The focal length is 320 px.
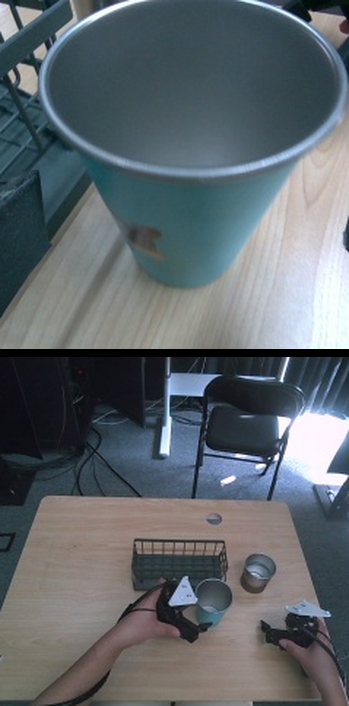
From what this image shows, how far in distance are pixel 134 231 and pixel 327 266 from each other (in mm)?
117

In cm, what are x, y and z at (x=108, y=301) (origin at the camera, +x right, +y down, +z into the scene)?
(-3.4, 6.5, 16.0)

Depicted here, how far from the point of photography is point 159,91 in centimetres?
13.2

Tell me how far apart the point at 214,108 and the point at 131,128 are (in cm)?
3.7

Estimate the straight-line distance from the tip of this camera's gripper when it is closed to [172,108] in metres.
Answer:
0.04

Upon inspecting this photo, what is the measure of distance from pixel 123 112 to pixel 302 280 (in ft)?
0.41

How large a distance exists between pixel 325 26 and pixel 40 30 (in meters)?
0.28

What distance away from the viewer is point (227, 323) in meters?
0.15

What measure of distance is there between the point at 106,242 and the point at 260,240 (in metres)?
0.09

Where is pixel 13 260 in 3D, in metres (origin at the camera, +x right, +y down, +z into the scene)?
(-0.037, 0.020, 0.072)

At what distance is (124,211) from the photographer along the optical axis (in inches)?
3.81

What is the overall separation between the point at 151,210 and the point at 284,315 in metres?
0.11

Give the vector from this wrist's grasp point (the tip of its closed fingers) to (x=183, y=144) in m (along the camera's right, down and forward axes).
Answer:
(-0.002, -0.022, 0.037)

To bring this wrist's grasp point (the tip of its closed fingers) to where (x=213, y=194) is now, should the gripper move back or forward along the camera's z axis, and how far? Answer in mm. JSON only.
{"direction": "back", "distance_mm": 38}

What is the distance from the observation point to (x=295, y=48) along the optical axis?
0.10 m

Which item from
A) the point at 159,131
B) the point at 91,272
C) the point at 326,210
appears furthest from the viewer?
the point at 326,210

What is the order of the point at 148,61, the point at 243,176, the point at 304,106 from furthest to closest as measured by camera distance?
1. the point at 148,61
2. the point at 304,106
3. the point at 243,176

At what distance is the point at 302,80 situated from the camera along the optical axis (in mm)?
101

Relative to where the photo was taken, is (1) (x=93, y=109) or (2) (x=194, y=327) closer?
(1) (x=93, y=109)

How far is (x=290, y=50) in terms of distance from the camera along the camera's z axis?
0.10 meters

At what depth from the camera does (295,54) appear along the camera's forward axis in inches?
4.01

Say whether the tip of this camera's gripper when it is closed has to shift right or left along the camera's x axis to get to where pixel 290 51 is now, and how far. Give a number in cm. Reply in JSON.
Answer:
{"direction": "right", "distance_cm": 3.1}

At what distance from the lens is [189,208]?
0.269 ft

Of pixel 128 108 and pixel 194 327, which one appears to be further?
pixel 194 327

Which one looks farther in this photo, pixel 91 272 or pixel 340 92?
pixel 91 272

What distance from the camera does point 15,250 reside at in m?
0.07

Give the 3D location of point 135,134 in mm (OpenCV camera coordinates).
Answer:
(-17, -17, 138)
